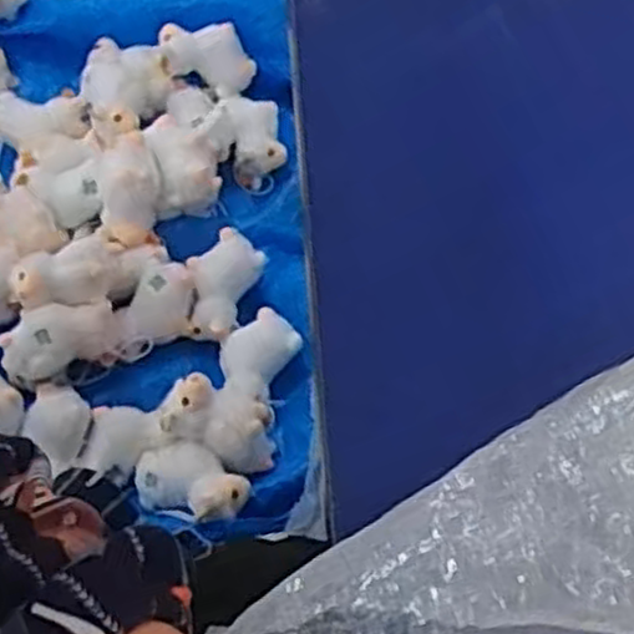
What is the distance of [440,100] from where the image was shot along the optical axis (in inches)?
23.39

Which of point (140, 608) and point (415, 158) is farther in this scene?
point (415, 158)

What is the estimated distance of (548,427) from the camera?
0.35 m

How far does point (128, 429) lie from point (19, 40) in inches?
20.10

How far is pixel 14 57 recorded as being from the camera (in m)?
1.07

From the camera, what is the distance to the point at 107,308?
0.89 m

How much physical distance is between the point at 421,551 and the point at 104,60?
859 mm

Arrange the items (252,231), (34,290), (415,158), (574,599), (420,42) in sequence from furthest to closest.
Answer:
(252,231) → (34,290) → (415,158) → (420,42) → (574,599)

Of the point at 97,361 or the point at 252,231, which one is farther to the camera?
the point at 252,231

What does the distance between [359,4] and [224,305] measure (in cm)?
47.4

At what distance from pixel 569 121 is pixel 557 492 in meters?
0.35

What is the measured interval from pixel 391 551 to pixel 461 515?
2.9 centimetres

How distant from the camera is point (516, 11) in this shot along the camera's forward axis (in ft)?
1.84

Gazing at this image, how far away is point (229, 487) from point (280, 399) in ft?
0.44

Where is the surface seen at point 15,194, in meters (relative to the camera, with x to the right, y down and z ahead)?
(-0.322, -0.131, 0.944)

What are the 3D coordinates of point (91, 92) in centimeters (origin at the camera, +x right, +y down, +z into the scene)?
(-26.6, -26.4, 105.3)

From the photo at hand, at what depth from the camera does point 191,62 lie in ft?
3.55

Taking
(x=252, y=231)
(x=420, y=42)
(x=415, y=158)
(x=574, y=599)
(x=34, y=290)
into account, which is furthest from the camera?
(x=252, y=231)

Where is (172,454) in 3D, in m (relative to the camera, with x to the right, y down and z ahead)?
(-0.141, 0.133, 0.870)

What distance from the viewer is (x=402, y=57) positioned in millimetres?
567

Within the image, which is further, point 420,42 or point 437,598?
point 420,42

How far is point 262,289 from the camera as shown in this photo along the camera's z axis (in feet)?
3.23

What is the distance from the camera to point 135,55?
3.494 ft
